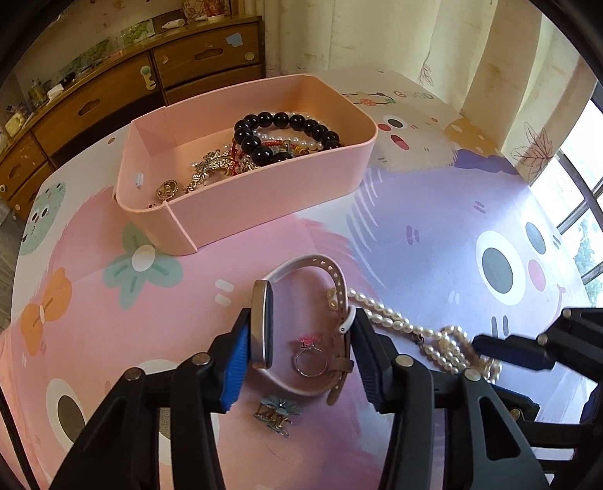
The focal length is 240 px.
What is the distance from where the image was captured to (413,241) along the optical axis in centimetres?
15.3

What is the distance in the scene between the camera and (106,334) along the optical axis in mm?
113

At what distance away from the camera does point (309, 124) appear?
0.192 metres

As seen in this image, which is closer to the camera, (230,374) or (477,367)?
(230,374)

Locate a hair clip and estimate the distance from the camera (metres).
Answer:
(277, 412), 0.091 metres

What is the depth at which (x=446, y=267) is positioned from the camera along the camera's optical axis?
14.4cm

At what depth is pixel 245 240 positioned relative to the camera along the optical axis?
0.494 feet

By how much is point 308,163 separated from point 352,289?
76mm

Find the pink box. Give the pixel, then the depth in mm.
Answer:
(261, 196), 134 mm

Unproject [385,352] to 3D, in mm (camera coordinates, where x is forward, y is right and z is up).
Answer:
(79, 32, -40)

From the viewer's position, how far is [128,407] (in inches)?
1.80

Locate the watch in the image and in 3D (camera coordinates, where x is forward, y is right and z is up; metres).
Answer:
(261, 324), at (0.100, -0.018, -0.035)

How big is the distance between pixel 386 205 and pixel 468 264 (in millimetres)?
78

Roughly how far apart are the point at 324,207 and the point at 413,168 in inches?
3.89

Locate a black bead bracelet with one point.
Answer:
(284, 134)

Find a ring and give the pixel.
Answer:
(310, 358)

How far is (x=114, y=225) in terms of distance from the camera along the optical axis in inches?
6.13

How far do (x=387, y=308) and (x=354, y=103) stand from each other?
24.3 centimetres

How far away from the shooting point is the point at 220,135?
205mm

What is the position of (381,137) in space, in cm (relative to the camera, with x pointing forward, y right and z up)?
(21.3, 8.0, 10.8)

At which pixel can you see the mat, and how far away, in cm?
(436, 232), 15.8 cm

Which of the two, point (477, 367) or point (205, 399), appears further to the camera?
point (477, 367)

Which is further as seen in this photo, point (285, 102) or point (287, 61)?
point (287, 61)
